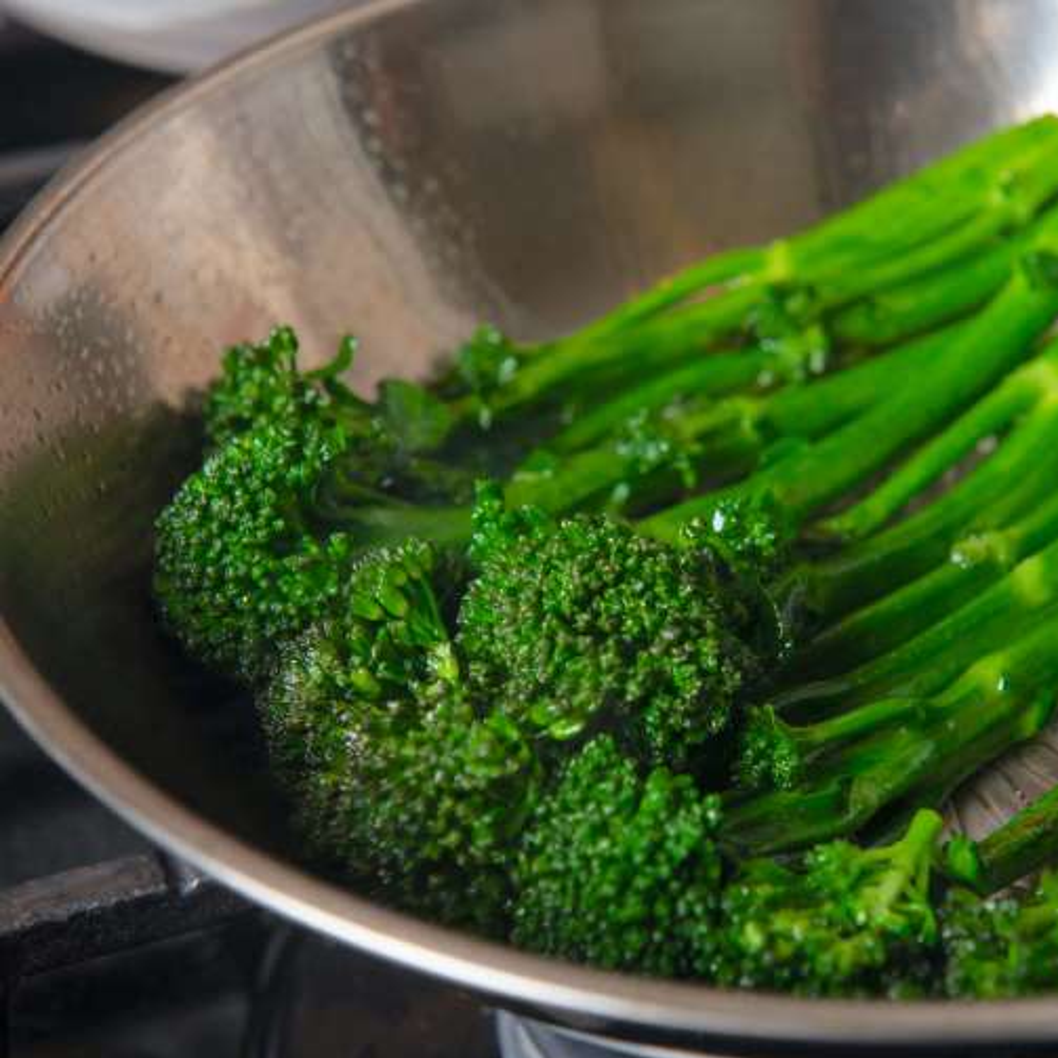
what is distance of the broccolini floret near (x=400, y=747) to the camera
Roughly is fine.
about 340 millimeters
